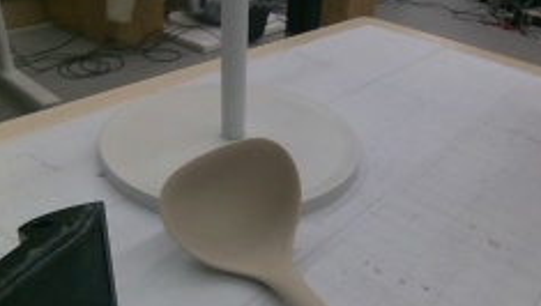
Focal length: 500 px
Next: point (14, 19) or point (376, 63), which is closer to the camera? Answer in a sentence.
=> Pretty sure it's point (376, 63).
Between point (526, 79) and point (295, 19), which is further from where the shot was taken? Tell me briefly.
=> Probably point (295, 19).
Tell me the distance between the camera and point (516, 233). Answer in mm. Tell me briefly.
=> Estimated at 344 millimetres.
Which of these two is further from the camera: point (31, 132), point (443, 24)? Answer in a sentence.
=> The more distant is point (443, 24).
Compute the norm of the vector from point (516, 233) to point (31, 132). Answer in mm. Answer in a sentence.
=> I'd say 392 millimetres.
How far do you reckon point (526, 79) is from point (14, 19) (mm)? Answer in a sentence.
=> The distance is about 2536 millimetres.
